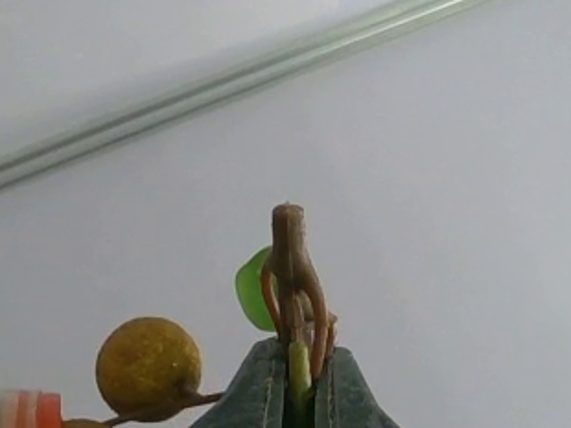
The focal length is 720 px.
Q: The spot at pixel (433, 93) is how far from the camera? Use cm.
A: Roughly 91.3 cm.
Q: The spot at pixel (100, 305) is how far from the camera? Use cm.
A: Roughly 81.3 cm.
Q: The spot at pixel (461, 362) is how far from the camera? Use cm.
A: Roughly 77.0 cm.
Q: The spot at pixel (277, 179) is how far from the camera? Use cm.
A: Roughly 87.0 cm.
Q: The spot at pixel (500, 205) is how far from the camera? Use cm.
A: Roughly 84.6 cm.
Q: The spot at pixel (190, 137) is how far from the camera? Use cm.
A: Roughly 89.9 cm.
